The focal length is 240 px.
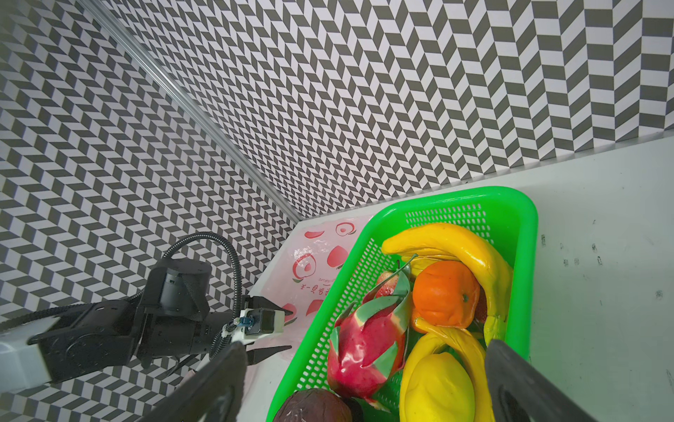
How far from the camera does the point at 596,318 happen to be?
0.240m

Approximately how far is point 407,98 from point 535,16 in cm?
20.7

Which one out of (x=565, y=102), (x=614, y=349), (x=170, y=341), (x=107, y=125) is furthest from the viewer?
(x=107, y=125)

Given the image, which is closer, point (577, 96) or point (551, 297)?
point (551, 297)

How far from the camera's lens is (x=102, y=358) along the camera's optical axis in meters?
0.283

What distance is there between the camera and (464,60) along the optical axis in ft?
1.263

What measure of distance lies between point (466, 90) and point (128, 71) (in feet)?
2.935

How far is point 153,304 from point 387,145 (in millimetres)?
505

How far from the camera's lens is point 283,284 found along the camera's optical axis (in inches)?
27.87

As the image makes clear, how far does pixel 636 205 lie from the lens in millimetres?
284

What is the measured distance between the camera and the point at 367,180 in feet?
2.210

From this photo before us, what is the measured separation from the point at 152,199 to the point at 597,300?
960 mm

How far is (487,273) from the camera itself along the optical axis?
0.252 m

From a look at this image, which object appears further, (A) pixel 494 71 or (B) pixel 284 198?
(B) pixel 284 198

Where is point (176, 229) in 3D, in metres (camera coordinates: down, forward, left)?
(0.027, 0.714, 0.548)

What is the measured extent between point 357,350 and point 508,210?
24.0 centimetres

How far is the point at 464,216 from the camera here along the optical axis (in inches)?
13.65

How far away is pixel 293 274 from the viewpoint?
27.74 inches

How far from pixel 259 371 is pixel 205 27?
734 mm

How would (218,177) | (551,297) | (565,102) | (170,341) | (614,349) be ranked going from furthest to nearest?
(218,177), (565,102), (170,341), (551,297), (614,349)

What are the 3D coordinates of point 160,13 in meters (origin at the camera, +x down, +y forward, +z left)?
(-0.463, 0.568, 0.473)

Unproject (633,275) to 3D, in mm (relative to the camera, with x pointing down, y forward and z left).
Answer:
(53, 243, -285)

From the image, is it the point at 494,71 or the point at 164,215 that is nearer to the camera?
the point at 494,71
